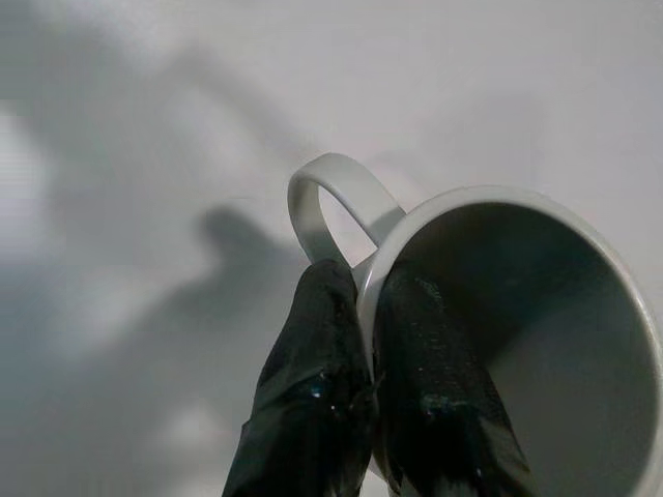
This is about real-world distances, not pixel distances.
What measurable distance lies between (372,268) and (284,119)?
5.85 inches

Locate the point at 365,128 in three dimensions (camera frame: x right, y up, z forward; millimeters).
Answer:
(17, 61, 224)

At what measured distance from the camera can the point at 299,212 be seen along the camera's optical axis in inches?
5.79

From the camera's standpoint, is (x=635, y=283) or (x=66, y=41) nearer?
(x=635, y=283)

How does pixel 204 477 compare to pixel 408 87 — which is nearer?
pixel 204 477

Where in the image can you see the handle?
[333,202]

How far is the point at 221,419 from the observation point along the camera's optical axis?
0.183m

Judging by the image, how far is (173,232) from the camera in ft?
0.627

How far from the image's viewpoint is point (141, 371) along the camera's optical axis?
17.9 centimetres

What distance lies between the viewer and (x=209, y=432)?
0.182 metres

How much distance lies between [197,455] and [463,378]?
6.26 inches

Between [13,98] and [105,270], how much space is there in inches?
3.39

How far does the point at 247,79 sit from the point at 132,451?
0.179 meters

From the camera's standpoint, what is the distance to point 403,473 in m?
0.063

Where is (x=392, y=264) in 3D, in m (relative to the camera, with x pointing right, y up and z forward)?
(0.012, -0.004, 0.086)

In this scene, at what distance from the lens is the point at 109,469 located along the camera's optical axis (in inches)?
6.78

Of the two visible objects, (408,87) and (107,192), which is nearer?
(107,192)

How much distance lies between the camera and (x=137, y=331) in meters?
0.181
